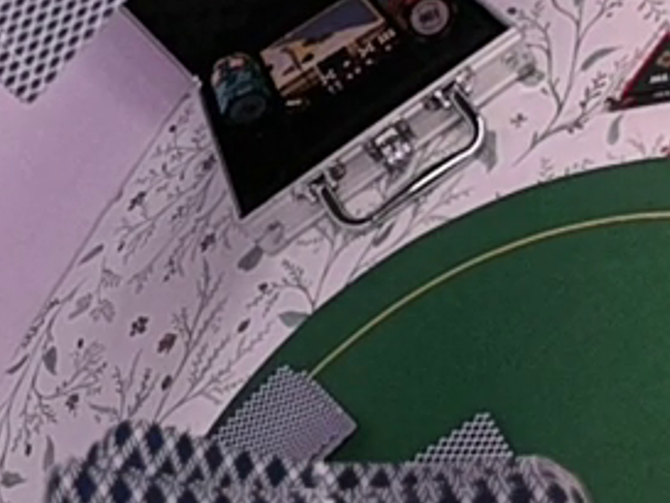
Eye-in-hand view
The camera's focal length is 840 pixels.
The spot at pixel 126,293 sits 0.589 m from the camera.
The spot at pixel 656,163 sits 0.392 m from the camera.
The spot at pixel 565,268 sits 0.385 m from the camera.
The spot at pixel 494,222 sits 0.429 m from the camera.
